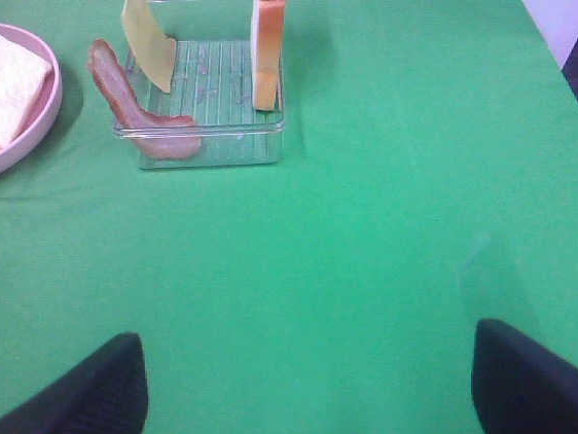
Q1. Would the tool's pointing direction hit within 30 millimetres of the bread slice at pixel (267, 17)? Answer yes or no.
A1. no

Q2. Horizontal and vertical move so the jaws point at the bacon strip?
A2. left: 138 millimetres, up: 39 millimetres

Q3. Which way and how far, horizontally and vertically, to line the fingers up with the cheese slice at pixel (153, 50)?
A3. left: 128 millimetres, up: 55 millimetres

